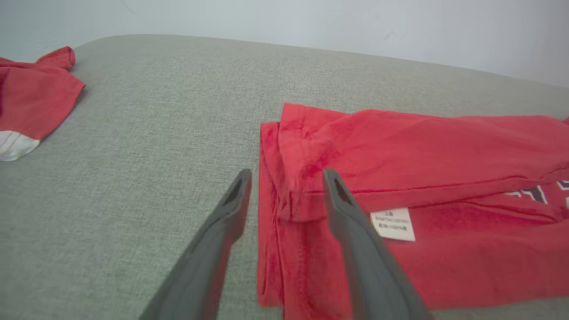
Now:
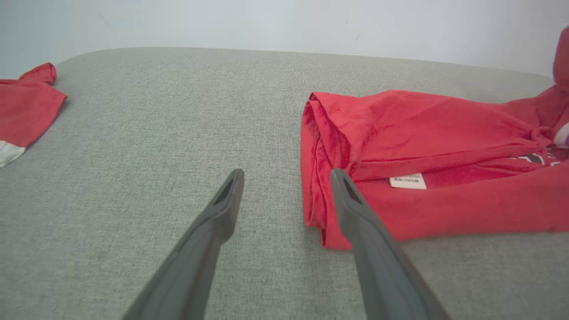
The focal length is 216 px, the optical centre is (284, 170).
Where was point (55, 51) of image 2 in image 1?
[73, 32]
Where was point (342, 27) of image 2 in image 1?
[373, 25]
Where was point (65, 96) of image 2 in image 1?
[83, 84]
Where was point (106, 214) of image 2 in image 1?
[126, 225]
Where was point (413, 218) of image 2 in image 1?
[468, 256]
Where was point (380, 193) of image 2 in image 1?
[431, 223]
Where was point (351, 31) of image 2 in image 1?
[381, 29]
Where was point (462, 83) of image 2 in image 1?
[506, 97]
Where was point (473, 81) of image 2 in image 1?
[516, 95]
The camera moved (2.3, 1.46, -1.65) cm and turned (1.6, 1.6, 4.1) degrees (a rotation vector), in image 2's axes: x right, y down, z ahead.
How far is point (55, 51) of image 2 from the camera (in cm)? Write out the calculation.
Same point in image 1: (73, 32)
Lens distortion: too large to triangulate
Depth by eye ≈ 47.3 cm
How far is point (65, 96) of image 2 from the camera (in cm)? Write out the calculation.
Same point in image 1: (83, 84)
Lens distortion: too large to triangulate
Depth by eye ≈ 21.5 cm
